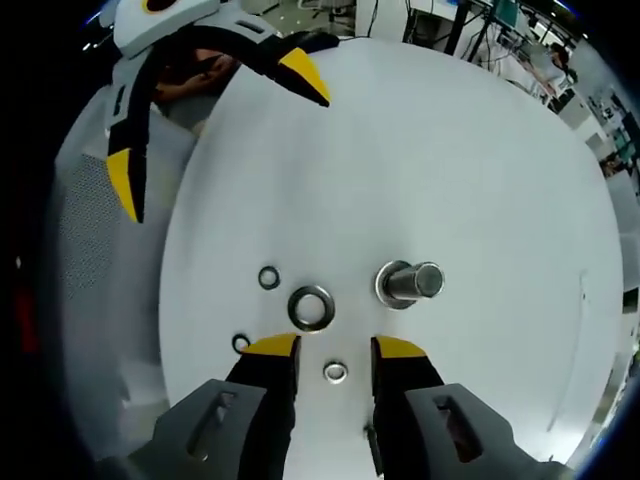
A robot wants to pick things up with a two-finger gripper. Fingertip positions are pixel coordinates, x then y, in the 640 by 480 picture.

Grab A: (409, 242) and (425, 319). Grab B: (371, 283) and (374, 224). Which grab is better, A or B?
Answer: A

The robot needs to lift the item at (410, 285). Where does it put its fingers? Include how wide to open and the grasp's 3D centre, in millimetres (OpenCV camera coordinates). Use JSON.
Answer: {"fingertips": [[406, 234], [408, 333]], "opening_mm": 63, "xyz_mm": [50, 24, 123]}

